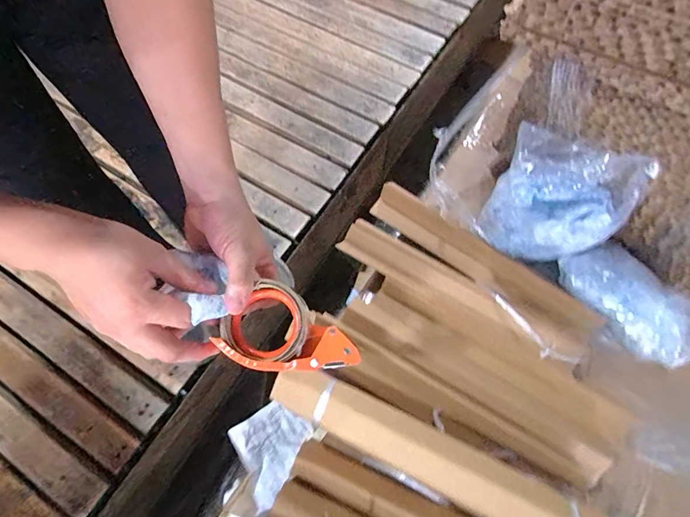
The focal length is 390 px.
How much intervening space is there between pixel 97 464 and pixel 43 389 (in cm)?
24.0

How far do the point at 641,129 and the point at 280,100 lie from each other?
1054mm

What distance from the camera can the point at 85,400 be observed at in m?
0.936

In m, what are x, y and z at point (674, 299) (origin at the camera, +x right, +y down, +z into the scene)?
(0.595, 0.076, 0.730)

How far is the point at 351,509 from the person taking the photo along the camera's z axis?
2.186 feet

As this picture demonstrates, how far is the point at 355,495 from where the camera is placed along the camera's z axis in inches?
26.15

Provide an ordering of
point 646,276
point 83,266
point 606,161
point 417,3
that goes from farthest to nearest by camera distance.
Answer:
point 417,3 → point 646,276 → point 606,161 → point 83,266

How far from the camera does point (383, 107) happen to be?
54.61 inches

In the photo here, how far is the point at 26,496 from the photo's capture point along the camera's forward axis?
32.99 inches

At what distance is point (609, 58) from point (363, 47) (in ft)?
3.525

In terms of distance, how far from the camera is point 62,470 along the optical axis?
34.26 inches

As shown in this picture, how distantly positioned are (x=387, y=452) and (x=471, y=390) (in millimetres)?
227

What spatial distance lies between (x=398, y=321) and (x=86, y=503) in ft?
2.622

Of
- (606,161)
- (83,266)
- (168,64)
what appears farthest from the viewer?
(606,161)

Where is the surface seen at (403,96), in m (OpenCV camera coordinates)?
(0.207, -0.569, 1.417)

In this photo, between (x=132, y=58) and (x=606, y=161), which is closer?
(x=132, y=58)

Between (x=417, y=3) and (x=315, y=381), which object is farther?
(x=417, y=3)

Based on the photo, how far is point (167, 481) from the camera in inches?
37.18

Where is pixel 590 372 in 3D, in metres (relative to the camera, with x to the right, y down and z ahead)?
(0.513, 0.240, 0.832)

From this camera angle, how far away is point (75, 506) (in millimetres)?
839

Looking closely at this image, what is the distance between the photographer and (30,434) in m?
0.901

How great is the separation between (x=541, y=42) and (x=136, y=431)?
3.726ft
